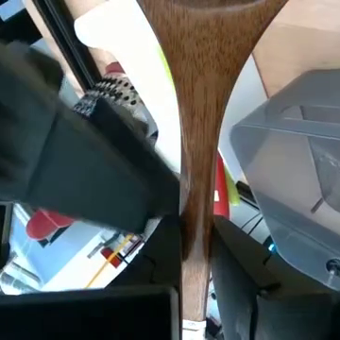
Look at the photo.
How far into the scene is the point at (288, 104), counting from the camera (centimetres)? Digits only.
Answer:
21.2
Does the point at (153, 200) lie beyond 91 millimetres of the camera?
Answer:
yes
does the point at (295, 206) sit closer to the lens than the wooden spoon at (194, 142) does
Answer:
no
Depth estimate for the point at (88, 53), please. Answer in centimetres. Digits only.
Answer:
51.8
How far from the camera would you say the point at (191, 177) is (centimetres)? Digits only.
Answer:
8.6
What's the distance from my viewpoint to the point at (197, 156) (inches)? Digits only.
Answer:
3.3
